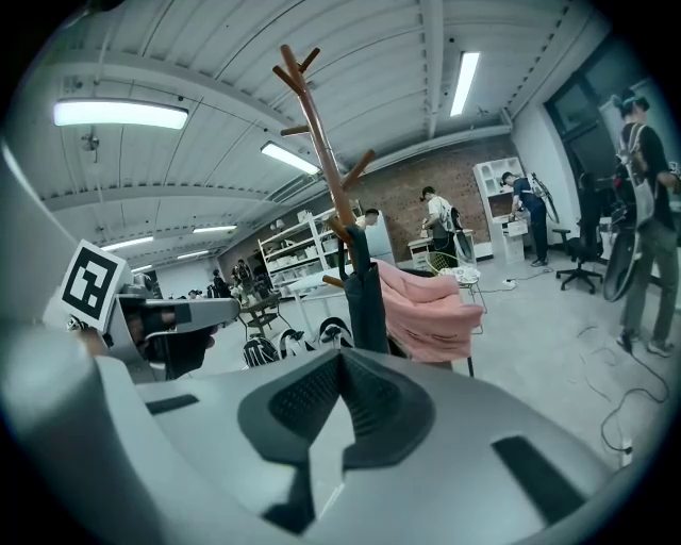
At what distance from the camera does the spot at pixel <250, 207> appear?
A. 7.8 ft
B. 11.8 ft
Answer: B
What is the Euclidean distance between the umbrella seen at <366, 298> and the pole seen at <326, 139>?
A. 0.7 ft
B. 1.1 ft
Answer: B
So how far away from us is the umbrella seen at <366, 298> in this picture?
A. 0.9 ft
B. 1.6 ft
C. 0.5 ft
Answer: A
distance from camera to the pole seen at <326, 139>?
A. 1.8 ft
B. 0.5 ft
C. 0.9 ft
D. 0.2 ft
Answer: C
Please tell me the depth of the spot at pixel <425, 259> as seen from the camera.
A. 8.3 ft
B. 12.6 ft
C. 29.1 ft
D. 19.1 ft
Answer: A
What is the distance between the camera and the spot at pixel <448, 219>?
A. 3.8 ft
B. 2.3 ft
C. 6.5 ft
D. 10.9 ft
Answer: C
